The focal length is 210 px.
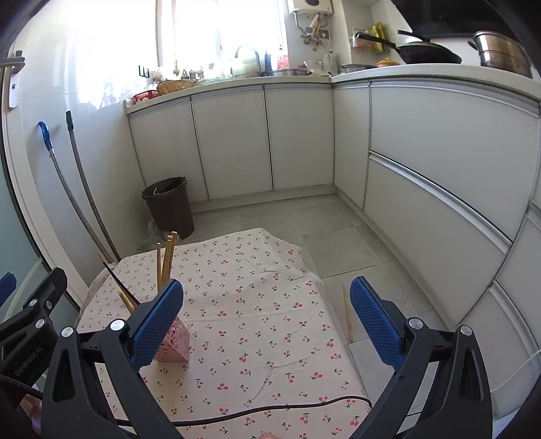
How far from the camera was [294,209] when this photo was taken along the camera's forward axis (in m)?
1.25

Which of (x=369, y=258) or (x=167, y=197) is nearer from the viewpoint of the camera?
(x=369, y=258)

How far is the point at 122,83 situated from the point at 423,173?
151.3cm

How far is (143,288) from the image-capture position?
1.427 ft

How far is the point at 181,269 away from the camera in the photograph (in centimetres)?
49.1

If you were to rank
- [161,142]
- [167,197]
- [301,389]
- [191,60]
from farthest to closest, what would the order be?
[191,60] > [161,142] > [167,197] > [301,389]

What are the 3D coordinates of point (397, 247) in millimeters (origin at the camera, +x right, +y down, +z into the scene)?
(541, 99, 740)

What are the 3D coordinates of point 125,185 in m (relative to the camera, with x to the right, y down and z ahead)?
(-0.752, -0.200, 0.909)

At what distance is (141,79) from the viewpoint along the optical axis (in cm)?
98.2

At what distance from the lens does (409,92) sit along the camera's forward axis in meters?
0.46

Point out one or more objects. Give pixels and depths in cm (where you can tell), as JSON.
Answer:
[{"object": "tiled floor", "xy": [338, 216], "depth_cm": 113.6}, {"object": "worktop", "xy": [271, 304], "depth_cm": 39.5}, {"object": "black cable", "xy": [254, 410]}, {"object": "lone chopstick", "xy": [347, 312], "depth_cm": 61.8}]

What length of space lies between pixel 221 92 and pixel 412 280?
50.28 inches

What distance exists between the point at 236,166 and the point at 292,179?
350 mm

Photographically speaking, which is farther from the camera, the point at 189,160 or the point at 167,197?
the point at 189,160

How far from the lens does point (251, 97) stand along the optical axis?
97.1 cm

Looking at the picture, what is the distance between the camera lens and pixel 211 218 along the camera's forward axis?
1242mm

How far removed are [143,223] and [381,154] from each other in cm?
127.0

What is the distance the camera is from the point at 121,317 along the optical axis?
0.37 meters
